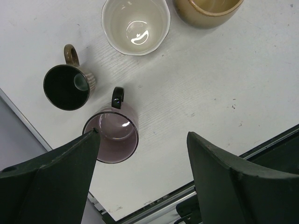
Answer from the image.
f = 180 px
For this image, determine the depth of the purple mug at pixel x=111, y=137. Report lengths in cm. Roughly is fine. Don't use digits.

Thirty-seven centimetres.

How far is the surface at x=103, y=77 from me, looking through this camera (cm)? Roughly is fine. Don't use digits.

Thirty-five centimetres.

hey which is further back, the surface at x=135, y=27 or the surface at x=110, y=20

The surface at x=135, y=27.

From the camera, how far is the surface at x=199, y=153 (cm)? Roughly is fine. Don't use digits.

Eleven centimetres.

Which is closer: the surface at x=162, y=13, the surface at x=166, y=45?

The surface at x=162, y=13.

